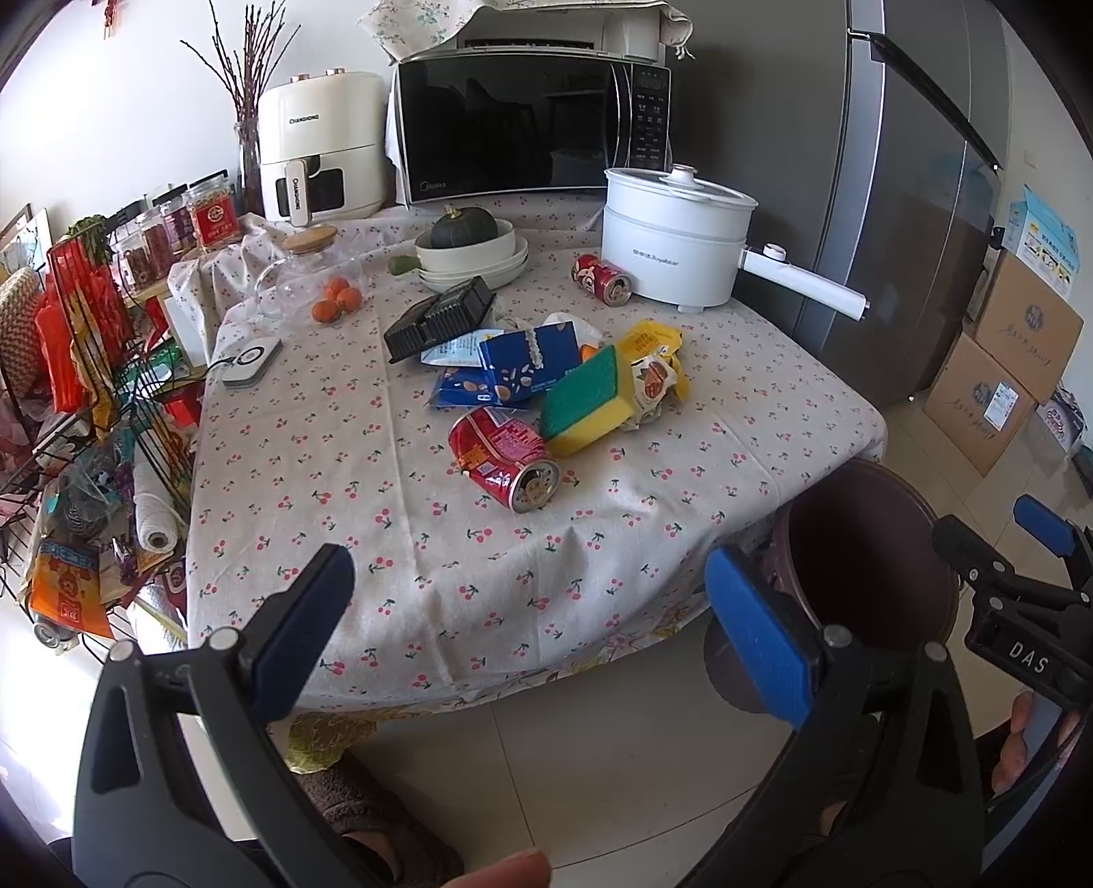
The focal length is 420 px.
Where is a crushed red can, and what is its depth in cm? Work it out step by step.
Position in the image: (503, 456)
Edge pixels: (461, 418), (551, 498)
Apparent size = √((551 − 461)² + (498 − 418)²) = 120 px
True size ≈ 9.4 cm
Distance = focal length × true size / apparent size = 420 × 9.4 / 120 = 32.9 cm
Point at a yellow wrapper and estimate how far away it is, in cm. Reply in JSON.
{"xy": [656, 366], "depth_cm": 39.2}
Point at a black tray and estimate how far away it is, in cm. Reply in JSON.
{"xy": [442, 321], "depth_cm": 40.1}
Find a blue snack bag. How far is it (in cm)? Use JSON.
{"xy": [509, 366], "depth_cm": 36.0}
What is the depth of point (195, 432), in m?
0.471
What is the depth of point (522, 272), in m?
0.637
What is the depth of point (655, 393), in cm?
37.6
